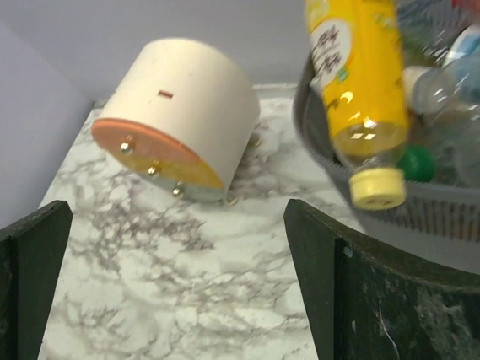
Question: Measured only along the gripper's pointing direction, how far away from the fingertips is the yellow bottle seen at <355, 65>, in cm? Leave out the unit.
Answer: 11.8

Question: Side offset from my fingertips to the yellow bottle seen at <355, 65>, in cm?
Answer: 11.6 right

